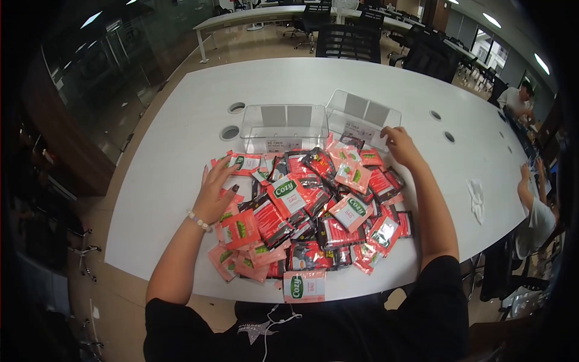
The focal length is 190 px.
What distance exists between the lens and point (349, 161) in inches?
16.07

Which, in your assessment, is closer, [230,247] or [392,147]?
[230,247]

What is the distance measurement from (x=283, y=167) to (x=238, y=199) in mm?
121

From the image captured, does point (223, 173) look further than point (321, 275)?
Yes

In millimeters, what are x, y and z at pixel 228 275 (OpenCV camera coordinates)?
(-117, 188, 318)

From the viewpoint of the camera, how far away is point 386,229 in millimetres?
338

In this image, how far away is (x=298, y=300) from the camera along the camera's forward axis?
29.2cm

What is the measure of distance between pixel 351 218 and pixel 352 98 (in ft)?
1.178

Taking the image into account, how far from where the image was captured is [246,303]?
1.570ft

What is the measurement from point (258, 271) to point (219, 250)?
0.092 metres

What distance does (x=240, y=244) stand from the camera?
1.083 ft

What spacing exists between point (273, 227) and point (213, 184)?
14.2 cm

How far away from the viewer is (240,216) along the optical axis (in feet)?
1.168

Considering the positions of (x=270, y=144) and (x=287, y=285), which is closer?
(x=287, y=285)

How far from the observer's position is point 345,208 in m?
0.352

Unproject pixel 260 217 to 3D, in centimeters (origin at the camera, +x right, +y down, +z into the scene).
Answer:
(-5.4, 7.0, 34.9)

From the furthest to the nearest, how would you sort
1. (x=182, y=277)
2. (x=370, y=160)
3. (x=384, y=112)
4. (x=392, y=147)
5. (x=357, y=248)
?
1. (x=384, y=112)
2. (x=370, y=160)
3. (x=392, y=147)
4. (x=357, y=248)
5. (x=182, y=277)

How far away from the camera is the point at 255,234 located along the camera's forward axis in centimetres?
33.5

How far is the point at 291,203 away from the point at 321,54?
3.351ft

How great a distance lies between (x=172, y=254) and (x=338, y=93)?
57.9cm

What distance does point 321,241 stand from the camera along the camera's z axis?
1.068ft

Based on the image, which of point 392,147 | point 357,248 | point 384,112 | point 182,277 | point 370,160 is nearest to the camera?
point 182,277

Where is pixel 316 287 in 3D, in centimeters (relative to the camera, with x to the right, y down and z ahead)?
(5.2, 19.7, 29.8)
